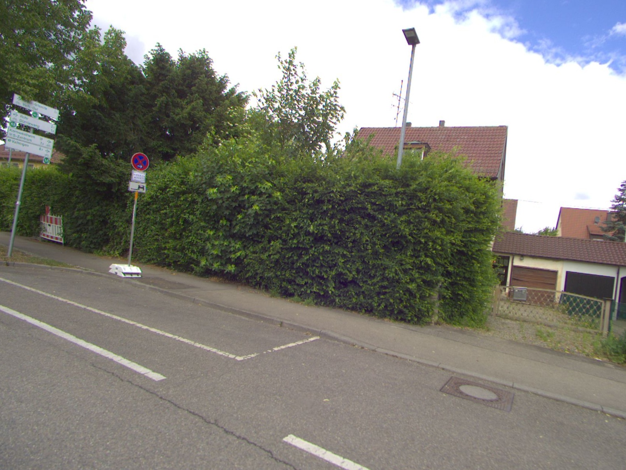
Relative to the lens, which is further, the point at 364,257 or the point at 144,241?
the point at 144,241

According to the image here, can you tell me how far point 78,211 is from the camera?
14.3 metres

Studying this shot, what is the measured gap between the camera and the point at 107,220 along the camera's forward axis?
44.8 feet

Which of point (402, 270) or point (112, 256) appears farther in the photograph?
point (112, 256)

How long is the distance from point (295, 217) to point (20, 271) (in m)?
6.23

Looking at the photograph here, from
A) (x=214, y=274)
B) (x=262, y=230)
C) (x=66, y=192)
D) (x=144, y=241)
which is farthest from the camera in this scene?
(x=66, y=192)

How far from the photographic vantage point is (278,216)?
9.17 meters

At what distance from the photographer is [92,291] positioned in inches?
308

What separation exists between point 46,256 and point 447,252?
10999 millimetres

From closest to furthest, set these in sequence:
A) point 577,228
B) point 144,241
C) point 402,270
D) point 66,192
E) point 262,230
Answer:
point 402,270, point 262,230, point 144,241, point 66,192, point 577,228

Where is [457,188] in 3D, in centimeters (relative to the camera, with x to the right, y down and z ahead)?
(312, -95, 815)

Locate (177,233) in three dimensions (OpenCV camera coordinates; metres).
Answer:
(-4.01, -0.05, 11.74)

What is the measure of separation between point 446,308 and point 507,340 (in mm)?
1751

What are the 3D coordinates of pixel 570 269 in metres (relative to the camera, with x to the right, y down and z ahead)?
(15.07, 1.93, 21.62)

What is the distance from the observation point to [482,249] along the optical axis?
894 centimetres

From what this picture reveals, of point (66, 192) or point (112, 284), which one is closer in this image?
point (112, 284)

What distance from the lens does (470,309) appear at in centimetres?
894

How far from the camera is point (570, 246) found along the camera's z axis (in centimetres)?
2286

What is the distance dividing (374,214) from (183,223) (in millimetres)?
6100

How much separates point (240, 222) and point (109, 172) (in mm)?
5542

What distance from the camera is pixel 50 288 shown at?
7.54 m

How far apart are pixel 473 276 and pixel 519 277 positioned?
16.7 m

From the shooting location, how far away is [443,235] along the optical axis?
7.71 metres
